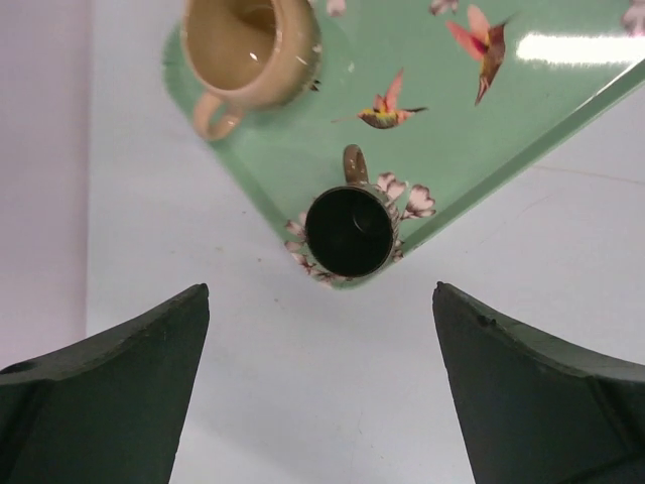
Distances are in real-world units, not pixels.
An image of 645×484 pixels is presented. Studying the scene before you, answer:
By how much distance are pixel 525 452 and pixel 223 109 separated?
326mm

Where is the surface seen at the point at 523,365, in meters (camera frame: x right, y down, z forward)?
(0.041, 0.025, 0.081)

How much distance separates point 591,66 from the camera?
28.5 centimetres

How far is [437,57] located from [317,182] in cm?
14.6

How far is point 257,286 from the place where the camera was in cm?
42.7

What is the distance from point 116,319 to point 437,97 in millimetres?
465

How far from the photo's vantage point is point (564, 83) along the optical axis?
0.292 metres

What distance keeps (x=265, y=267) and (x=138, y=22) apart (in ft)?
0.945

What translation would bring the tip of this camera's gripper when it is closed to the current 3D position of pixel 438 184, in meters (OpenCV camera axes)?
(0.099, -0.070, 0.189)

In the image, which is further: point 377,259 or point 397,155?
point 397,155

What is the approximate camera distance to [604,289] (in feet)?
1.036

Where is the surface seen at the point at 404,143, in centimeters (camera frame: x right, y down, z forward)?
(6.8, -8.8, 34.1)

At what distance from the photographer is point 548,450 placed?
0.073 m

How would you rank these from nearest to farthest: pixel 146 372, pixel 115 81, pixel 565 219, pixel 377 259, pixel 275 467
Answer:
pixel 146 372, pixel 377 259, pixel 565 219, pixel 115 81, pixel 275 467

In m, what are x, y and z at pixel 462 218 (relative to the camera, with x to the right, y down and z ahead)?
(0.118, -0.023, 0.341)

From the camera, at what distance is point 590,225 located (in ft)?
1.017

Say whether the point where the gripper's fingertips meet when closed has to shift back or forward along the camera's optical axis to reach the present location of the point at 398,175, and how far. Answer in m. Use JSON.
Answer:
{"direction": "forward", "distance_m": 0.199}

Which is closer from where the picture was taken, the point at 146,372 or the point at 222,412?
the point at 146,372

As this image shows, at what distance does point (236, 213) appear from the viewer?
416mm

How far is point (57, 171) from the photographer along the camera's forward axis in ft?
1.467

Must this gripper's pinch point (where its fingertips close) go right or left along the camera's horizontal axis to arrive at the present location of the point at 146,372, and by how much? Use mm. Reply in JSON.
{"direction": "left", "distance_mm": 43}

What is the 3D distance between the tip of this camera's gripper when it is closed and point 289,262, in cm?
26.0

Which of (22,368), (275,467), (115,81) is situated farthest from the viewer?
(275,467)

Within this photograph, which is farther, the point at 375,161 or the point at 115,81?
the point at 115,81

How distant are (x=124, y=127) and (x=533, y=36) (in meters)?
0.412

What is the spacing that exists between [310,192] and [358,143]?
0.065 meters

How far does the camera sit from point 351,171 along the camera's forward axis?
0.942 ft
